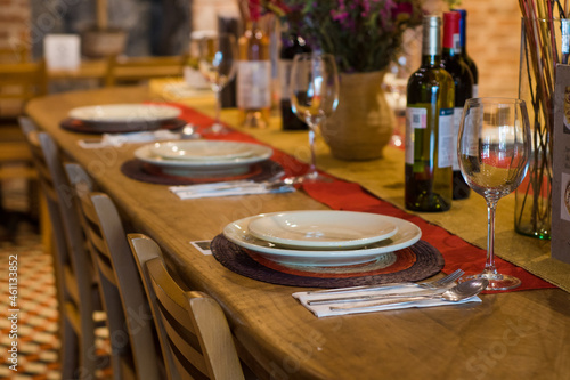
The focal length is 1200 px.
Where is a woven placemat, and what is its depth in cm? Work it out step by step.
Location: (323, 277)
Endpoints: (213, 255), (439, 268)
Size in the image = sqrt((439 - 213)**2 + (268 - 255)**2) = 226 px
Physical size ~ 32.4 cm
Depth = focal length * physical size / size in the image = 1200 * 32.4 / 226 = 172.0 cm
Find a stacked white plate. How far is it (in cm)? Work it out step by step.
Location: (322, 237)
Endpoints: (224, 233), (420, 235)
Size in the image = sqrt((420 - 224)**2 + (235 - 233)**2) = 196 px
Physical size ~ 29.1 cm
Depth = focal length * physical size / size in the image = 1200 * 29.1 / 196 = 178.2 cm
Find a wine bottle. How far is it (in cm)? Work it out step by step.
Location: (430, 128)
Endpoints: (428, 210), (432, 16)
Size in the image = sqrt((432 - 428)**2 + (210 - 16)**2) = 194 px
Physical size ~ 32.8 cm
Depth = focal length * physical size / size in the image = 1200 * 32.8 / 194 = 202.9 cm
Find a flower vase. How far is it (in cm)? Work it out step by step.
Location: (539, 126)
Endpoints: (535, 235), (539, 21)
Size in the image = sqrt((539 - 535)**2 + (235 - 21)**2) = 214 px
Physical size ~ 33.4 cm
Depth = focal length * physical size / size in the image = 1200 * 33.4 / 214 = 187.3 cm
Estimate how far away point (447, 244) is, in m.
1.860
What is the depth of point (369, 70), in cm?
250.7
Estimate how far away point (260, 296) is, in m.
1.634
